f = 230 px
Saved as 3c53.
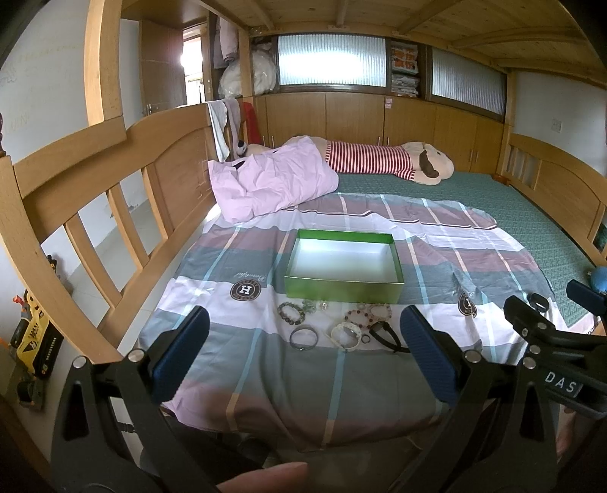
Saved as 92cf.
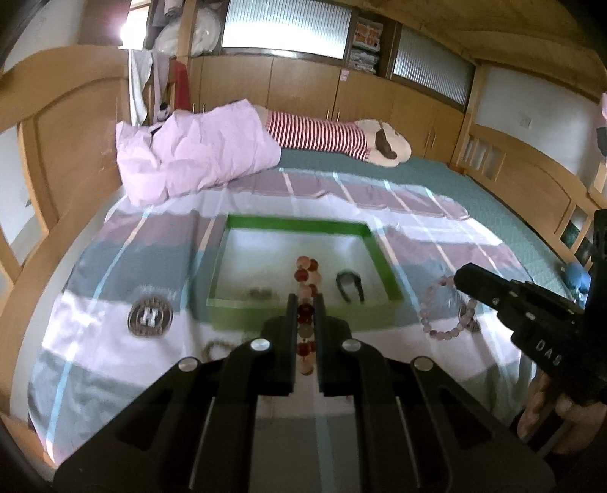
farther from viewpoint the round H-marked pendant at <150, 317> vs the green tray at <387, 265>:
The green tray
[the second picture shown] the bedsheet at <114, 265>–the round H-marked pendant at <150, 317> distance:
0.16 metres
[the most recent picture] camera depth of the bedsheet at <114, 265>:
0.35 metres
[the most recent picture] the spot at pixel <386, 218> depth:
0.64 metres
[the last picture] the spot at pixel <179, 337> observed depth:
0.28 metres
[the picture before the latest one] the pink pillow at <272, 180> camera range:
0.91 metres
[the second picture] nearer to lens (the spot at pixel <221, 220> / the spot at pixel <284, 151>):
The spot at pixel <221, 220>
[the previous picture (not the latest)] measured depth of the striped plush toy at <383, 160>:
1.24 metres
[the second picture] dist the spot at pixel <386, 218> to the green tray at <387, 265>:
0.31 metres
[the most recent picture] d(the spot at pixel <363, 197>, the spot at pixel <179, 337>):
0.64 metres
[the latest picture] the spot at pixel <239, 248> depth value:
0.45 metres
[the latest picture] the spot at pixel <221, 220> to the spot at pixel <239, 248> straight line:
0.11 metres
